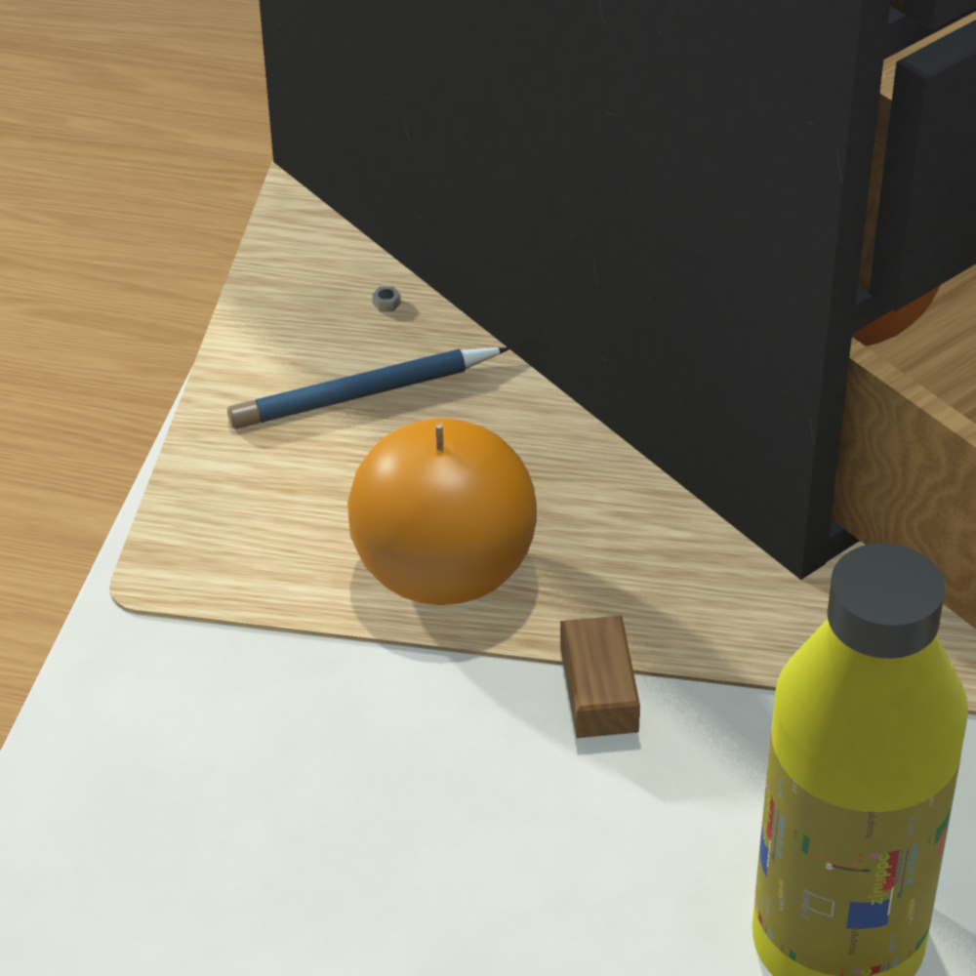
The distance between the lens and the bottle at pixel 861,776 is sixty-nine centimetres.
The z-distance from the camera to the pen at pixel 357,386 is ninety-five centimetres.
In the comparison between the block at pixel 599,676 and the nut at pixel 384,295, the closer to the camera is the block.
Going straight from the nut at pixel 384,295 to pixel 23,214 covers one hundred fifty-six centimetres.
Along the camera's viewing axis, pixel 506,359 is ninety-seven centimetres out.
The z-distance from the camera to pixel 5,429 is two hundred twenty-seven centimetres.
Between pixel 23,214 and pixel 785,499, the one closer to the camera is pixel 785,499.
From the viewpoint of this photo, pixel 820,131 is seventy-six centimetres away.
